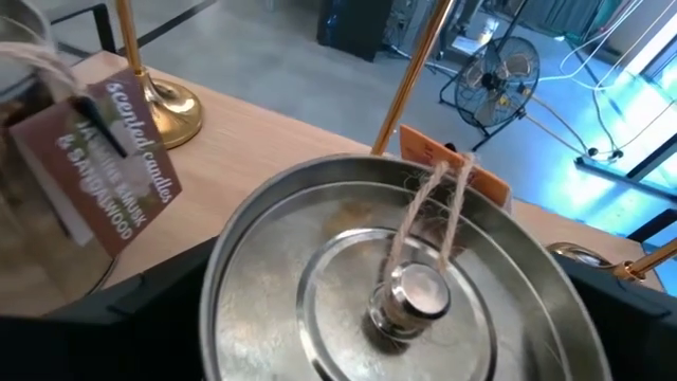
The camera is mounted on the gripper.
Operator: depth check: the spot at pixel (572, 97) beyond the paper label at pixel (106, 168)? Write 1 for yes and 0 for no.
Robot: 1
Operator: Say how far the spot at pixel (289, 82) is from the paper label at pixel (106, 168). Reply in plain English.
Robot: roughly 215.1 cm
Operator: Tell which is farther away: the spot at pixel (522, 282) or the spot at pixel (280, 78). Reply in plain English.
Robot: The spot at pixel (280, 78), I'd say.
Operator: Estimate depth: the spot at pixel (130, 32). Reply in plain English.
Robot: The spot at pixel (130, 32) sits about 17.0 cm away.
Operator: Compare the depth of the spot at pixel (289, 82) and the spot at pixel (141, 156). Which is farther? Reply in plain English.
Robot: My answer is the spot at pixel (289, 82).
